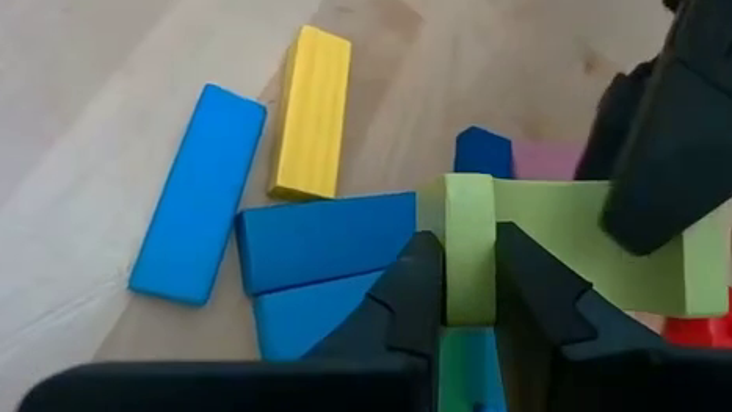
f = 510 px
Q: If a gradient fades the image to black at its bottom edge, which of the light green block seen at column 670, row 284 or the yellow bar seen at column 314, row 94 would be dimmed more?
A: the light green block
Q: Assuming the lens faces south, is the yellow bar seen at column 314, row 94 east or west of the light green block seen at column 670, row 284?
A: east
Q: Suppose a robot labels objects in order along a horizontal pass, and the light green block seen at column 670, row 284 gets a later label than the yellow bar seen at column 314, row 94. Did it start at the left or right?
A: left
Q: Would the light green block seen at column 670, row 284 have a bigger row number than the yellow bar seen at column 314, row 94 in an image array where row 0 is the top?
A: yes
